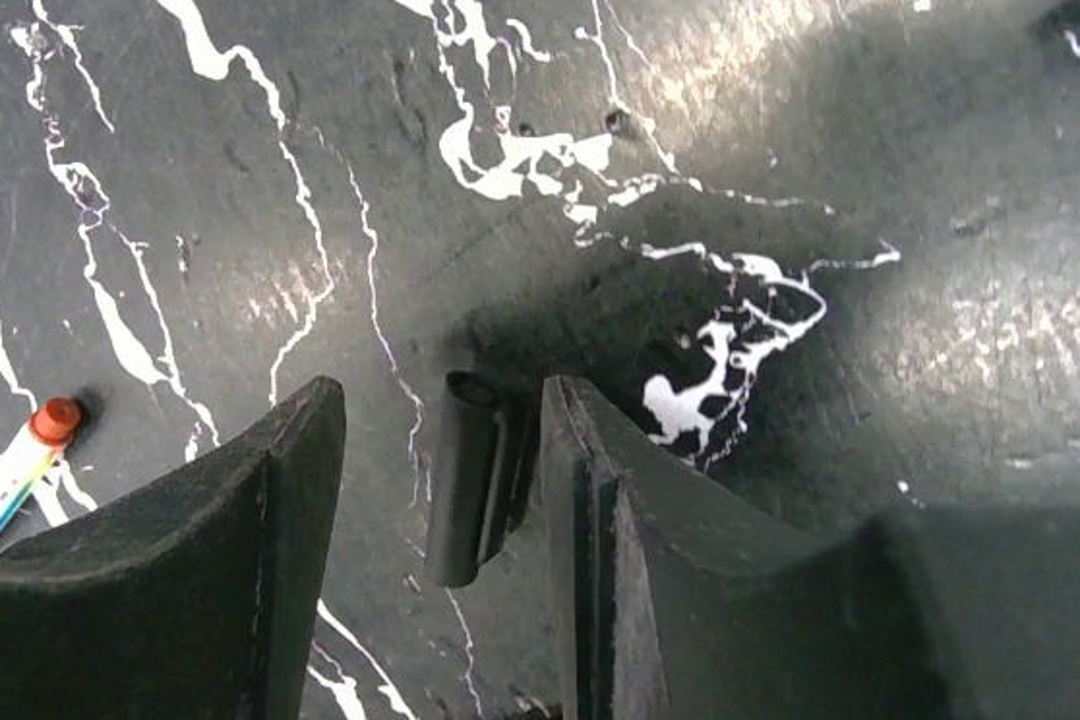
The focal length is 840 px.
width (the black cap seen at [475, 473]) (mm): 17
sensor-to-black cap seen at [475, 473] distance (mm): 155
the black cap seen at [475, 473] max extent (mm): 41
